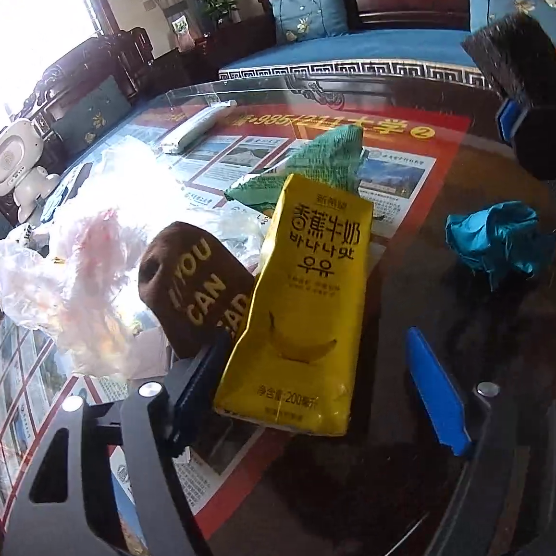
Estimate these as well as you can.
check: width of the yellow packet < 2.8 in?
yes
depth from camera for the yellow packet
3.8 in
